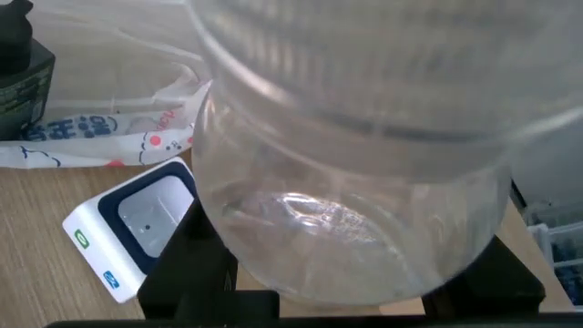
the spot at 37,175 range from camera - 29 cm.
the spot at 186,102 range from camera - 42 cm.
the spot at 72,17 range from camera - 33 cm.
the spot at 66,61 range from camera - 34 cm.
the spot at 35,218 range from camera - 28 cm.
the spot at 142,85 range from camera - 40 cm.
